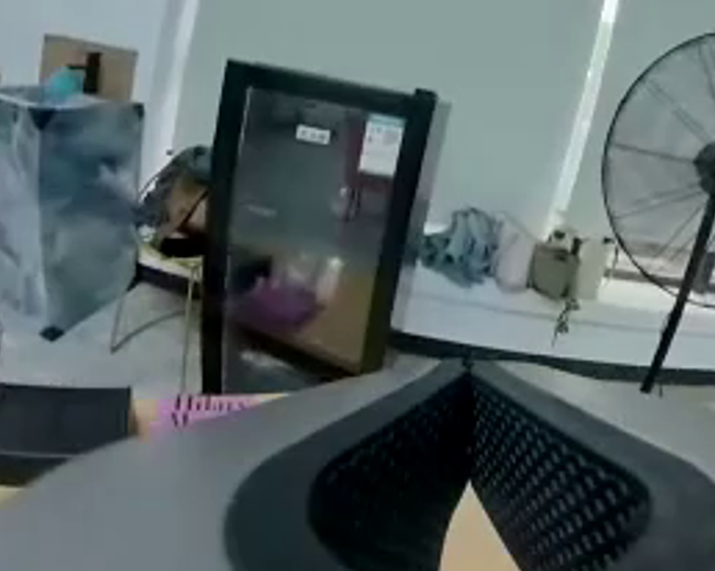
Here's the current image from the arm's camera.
Depth estimate for pixel column 708, row 270, please. (Unit: centimeters)
159 centimeters.
what is distance of pixel column 500, row 78 to the camera
(Unit: centimeters)
145 centimeters.
Depth reading at pixel column 613, row 81 (centimeters)?
134 centimeters.
Quick one: depth of pixel column 428, row 259 (centimeters)?
168 centimeters.
